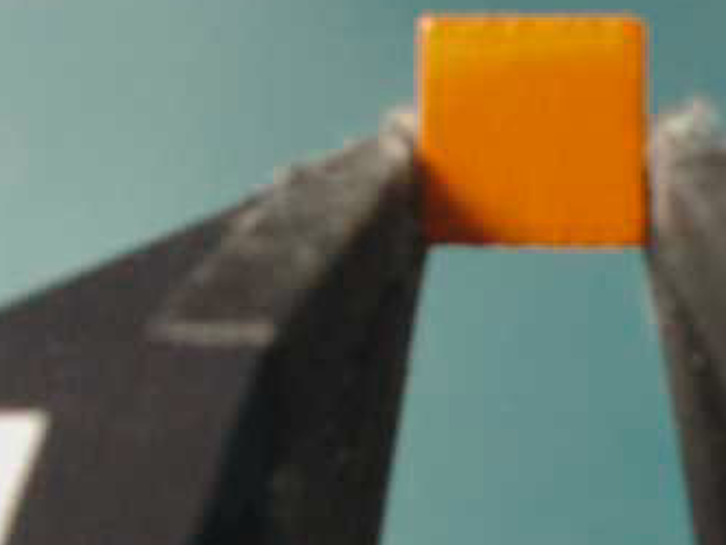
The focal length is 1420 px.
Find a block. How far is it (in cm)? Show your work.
Pixel: (530, 128)
Edges: (418, 132), (648, 132)
Apparent size = 648 - 418 = 230 px
Physical size ≈ 2.3 cm
Distance = focal length · physical size / apparent size = 1420 · 2.3 / 230 = 14.2 cm
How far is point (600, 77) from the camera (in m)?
0.143
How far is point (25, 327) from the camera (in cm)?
8.7
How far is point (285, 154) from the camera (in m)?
0.289
